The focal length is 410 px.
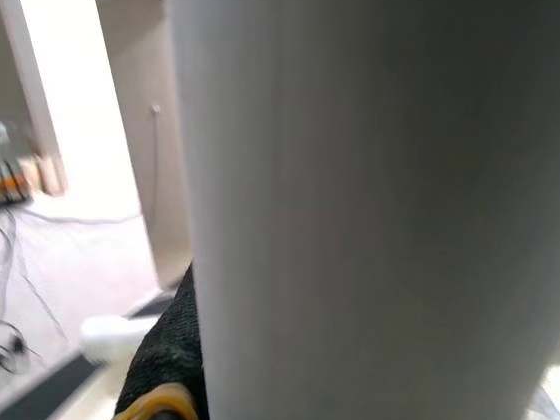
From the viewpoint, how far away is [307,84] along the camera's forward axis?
0.04m

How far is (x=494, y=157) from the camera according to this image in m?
0.04

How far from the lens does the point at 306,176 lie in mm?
44

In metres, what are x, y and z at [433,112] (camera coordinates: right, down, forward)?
(0.015, -0.010, 0.040)

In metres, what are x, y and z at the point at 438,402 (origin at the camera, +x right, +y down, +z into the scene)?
(0.020, 0.024, 0.050)

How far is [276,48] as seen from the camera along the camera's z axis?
4.2 cm

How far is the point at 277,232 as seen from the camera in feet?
0.15

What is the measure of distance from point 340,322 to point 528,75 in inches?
1.27

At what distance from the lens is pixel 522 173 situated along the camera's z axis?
0.04 m

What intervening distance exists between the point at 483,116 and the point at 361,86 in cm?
1.2

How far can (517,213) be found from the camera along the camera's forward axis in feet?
0.14

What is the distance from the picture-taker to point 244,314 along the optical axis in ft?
0.17

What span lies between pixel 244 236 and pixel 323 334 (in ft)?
0.05

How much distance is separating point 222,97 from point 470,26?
0.03 metres

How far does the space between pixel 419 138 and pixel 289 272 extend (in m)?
0.02

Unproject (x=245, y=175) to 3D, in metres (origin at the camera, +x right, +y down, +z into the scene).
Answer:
(-0.004, -0.004, 0.046)

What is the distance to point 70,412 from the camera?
0.36 meters
